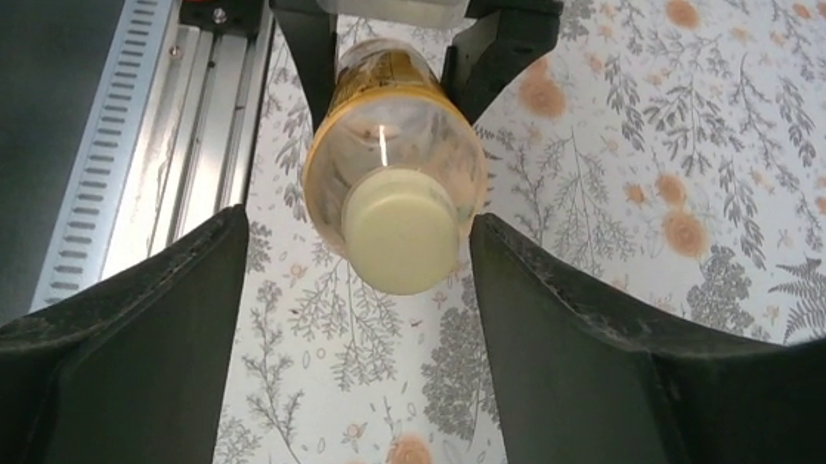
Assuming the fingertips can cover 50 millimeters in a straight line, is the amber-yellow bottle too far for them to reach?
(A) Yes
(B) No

B

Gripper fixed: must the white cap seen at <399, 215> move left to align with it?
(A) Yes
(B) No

A

